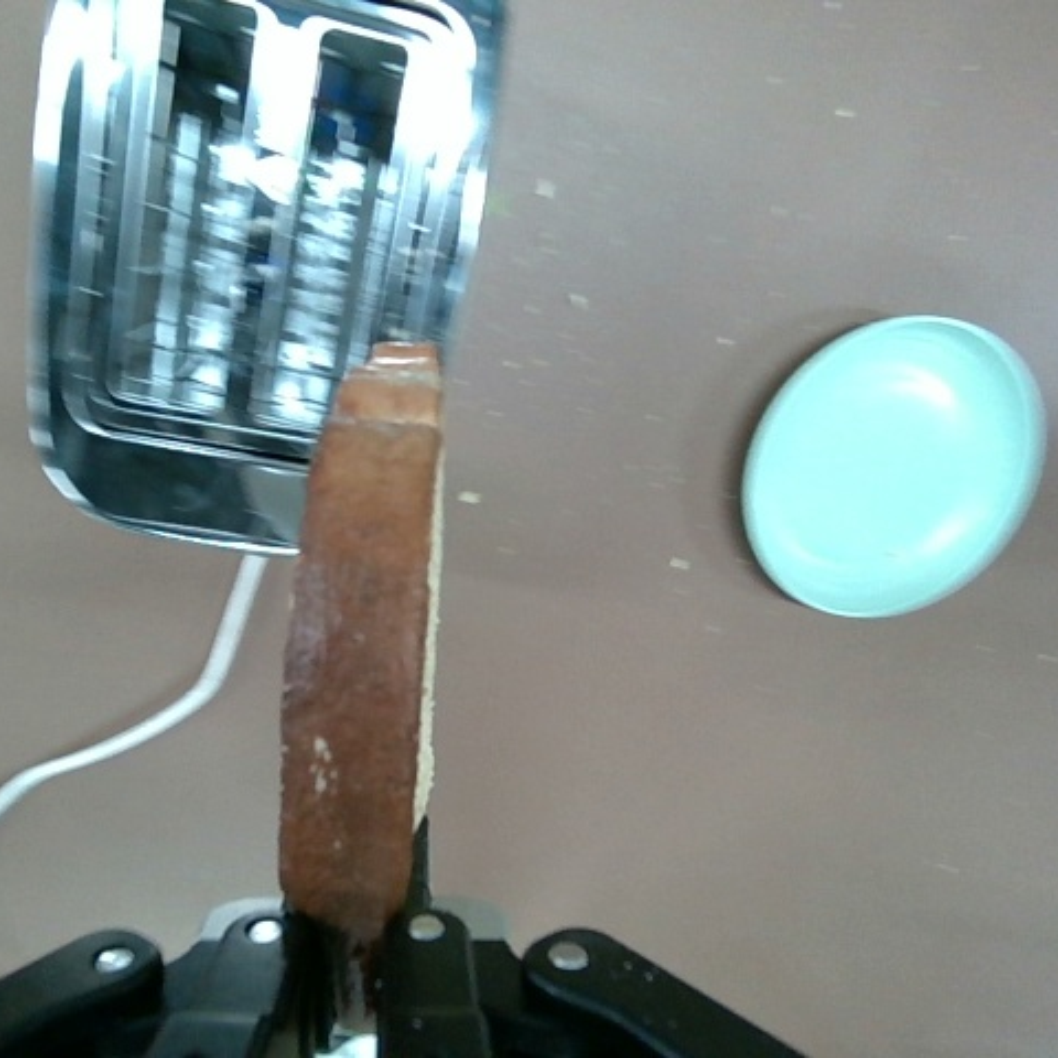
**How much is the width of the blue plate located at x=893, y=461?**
about 20.1 cm

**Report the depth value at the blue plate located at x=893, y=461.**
about 55.9 cm

